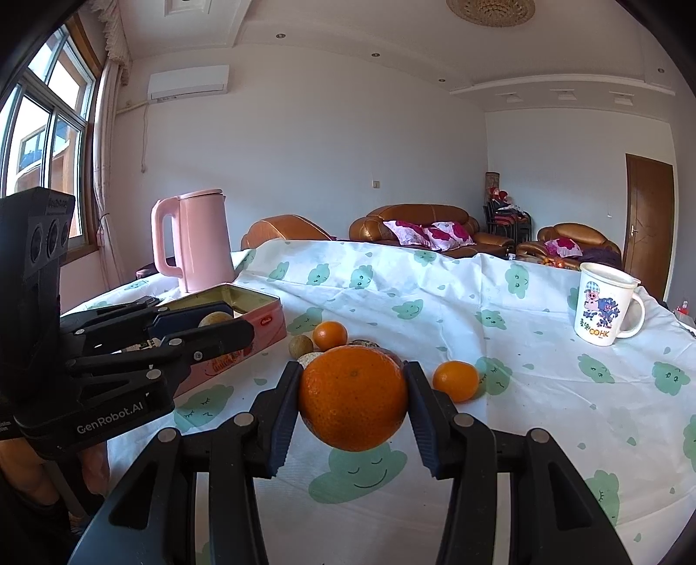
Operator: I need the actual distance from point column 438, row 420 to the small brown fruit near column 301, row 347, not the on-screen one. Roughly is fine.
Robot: Best guess: 205 mm.
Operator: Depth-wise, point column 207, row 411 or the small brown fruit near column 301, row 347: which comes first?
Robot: Point column 207, row 411, it seems.
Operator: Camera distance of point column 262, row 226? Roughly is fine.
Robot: 1603 mm, roughly.
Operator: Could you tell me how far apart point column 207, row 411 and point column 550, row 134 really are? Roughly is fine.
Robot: My estimate is 4893 mm.
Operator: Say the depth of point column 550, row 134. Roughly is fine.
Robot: Its depth is about 2687 mm.
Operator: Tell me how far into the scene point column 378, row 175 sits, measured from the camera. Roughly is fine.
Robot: Somewhere near 2920 mm.
